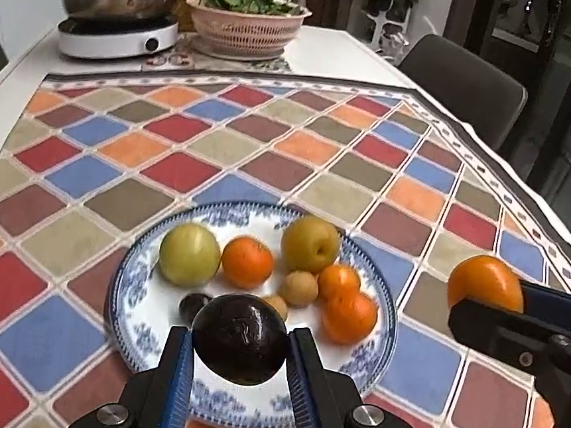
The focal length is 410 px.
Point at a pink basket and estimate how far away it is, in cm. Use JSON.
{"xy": [235, 35], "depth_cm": 69.2}
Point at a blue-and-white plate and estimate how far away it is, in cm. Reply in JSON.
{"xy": [142, 301], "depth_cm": 29.4}
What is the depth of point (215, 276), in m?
0.326
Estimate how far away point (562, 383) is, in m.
0.081
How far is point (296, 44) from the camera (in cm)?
90.4
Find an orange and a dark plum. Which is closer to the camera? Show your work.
Orange: at (245, 256), depth: about 30.6 cm
Dark plum: at (238, 334), depth: about 10.9 cm
Compare the depths: 10.9 < 30.6
Closer to the camera: dark plum
